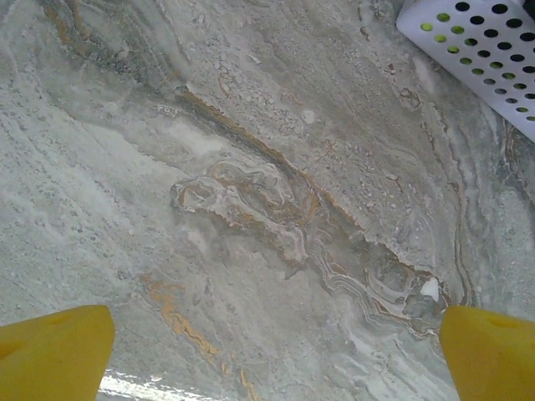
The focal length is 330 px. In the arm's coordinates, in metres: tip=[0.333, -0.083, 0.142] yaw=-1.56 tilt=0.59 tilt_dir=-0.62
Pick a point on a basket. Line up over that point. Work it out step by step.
Basket: at (481, 39)
Going straight down, the gripper lands at: (204, 258)
Error right in the picture ≈ 0.189 m
Error up in the picture ≈ 0.152 m
Picture right, in the arm's axes = (cos(yaw), sin(yaw)) = (cos(-1.56), sin(-1.56)) = (0.011, -1.000)
Picture up, in the arm's axes = (-sin(yaw), cos(yaw)) = (1.000, 0.011)
Move = error right * picture right + error up * picture up = 0.189 * (0.011, -1.000) + 0.152 * (1.000, 0.011) = (0.154, -0.187) m
Goal = tip + move = (0.333, -0.083) + (0.154, -0.187) = (0.487, -0.270) m
Distance to move = sqrt(0.154^2 + (-0.187)^2) = 0.242 m
Lined up before the move (within 0.02 m)? 0.242 >= 0.02, so no
